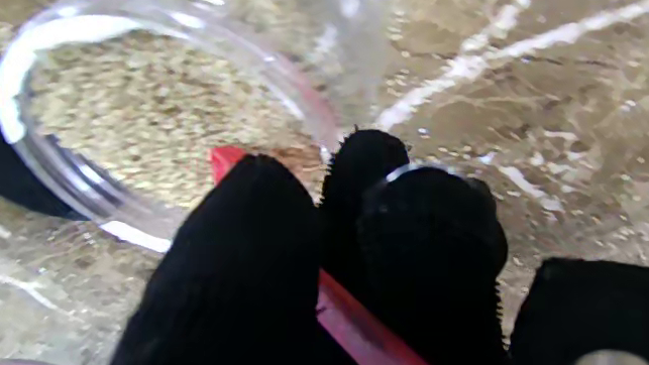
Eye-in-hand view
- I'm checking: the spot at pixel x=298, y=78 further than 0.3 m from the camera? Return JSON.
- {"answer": false}
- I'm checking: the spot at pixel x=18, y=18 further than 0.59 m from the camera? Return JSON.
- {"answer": false}
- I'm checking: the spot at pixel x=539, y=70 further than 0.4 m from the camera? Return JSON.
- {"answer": false}
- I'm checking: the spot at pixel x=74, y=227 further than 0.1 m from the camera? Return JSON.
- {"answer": true}
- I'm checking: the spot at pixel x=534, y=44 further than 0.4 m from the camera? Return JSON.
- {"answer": false}
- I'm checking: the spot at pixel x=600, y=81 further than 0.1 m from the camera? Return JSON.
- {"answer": true}
